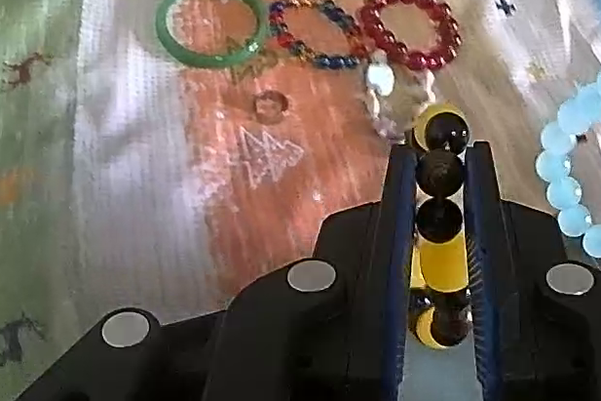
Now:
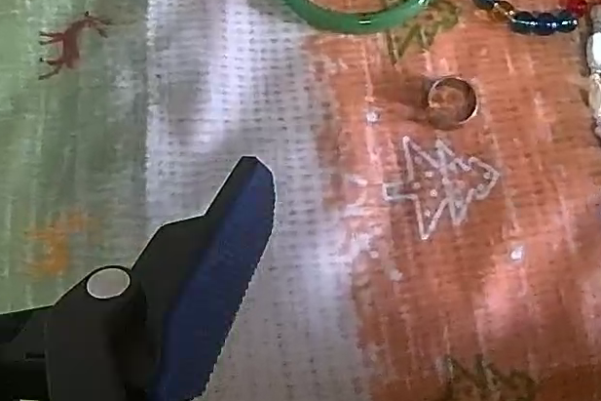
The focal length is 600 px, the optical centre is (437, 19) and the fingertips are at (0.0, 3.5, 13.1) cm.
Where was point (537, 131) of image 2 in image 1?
[331, 126]
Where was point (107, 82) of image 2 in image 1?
[49, 93]
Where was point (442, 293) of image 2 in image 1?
[266, 220]
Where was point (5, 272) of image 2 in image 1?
out of view
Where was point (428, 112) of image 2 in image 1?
[257, 114]
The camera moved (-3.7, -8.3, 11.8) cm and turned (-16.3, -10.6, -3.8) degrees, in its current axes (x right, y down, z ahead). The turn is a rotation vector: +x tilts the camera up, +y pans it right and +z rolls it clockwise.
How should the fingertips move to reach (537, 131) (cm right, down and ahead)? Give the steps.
Match in image 1: (331, 126)
Lens distortion: small
Without the rotation = (331, 126) rotated by (16.3, 10.6, 3.8) degrees = (443, -50)
Shift in y = -50 - 131 = -181 px
Pixels from centre = -50 - 19 = -69 px
Depth = (focal length · move down - pixels from centre · move ahead) / shift = (600 · (-8.3) - (-69) · 11.8) / (-181) = (-4980 - (-814.2)) / (-181) = -4165.8 / (-181) = 23.0 cm
Right of the camera = (x - centre x) · depth / focal length = (537 - 437) · 23.0 / 600 = 3.8 cm
Down from the camera = (y - centre y) · depth / focal length = (131 - 19) · 23.0 / 600 = 4.3 cm
Offset = (right, down, depth) - fingertips = (3.8, 4.3, 23.0) - (0.0, 3.5, 13.1) = (3.8, 0.8, 9.9) cm
If I closed now, would that point be between the fingertips? no
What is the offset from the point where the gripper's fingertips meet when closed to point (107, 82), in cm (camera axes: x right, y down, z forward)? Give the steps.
Match in image 1: (49, 93)
Lens distortion: large, but it mostly cancels out here
Without the rotation = (49, 93) rotated by (16.3, 10.6, 3.8) degrees = (190, -99)
Shift in y = -99 - 82 = -181 px
Pixels from centre = -99 - 19 = -118 px
Depth = (focal length · move down - pixels from centre · move ahead) / shift = (600 · (-8.3) - (-118) · 11.8) / (-181) = (-4980 - (-1392.4)) / (-181) = -3587.6 / (-181) = 19.8 cm
Right of the camera ≈ -12.3 cm
Down from the camera ≈ 2.3 cm
Offset = (right, down, depth) - fingertips = (-12.3, 2.3, 19.8) - (0.0, 3.5, 13.1) = (-12.3, -1.2, 6.7) cm
If I closed now, would that point be between the fingertips? no
